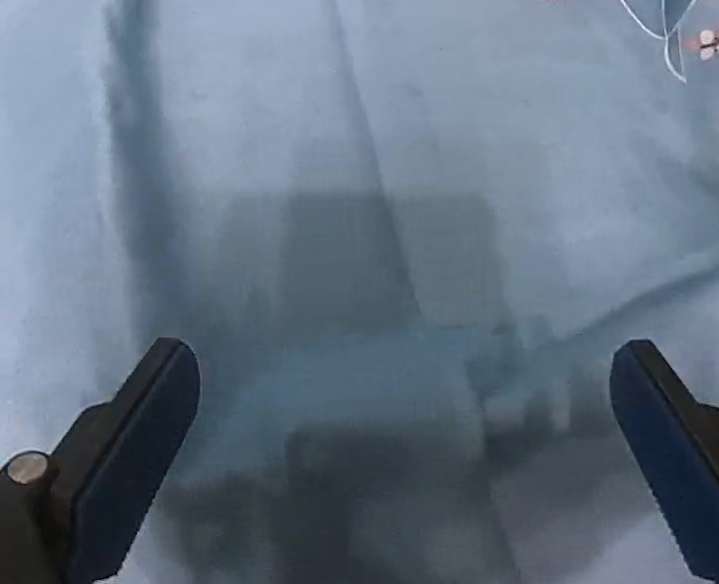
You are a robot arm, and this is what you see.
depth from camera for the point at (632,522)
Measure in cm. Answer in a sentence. The point at (632,522) is at a depth of 14.2cm.
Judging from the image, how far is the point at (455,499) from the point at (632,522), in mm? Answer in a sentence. Between the point at (455,499) and the point at (632,522), the distance is 53mm.
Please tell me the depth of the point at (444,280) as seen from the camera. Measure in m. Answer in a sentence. The depth of the point at (444,280) is 0.190m.
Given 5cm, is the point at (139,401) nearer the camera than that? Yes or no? no
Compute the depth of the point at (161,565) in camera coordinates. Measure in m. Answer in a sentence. The point at (161,565) sits 0.140m from the camera.
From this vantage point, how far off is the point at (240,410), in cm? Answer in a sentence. In this image, the depth of the point at (240,410) is roughly 15.7cm.
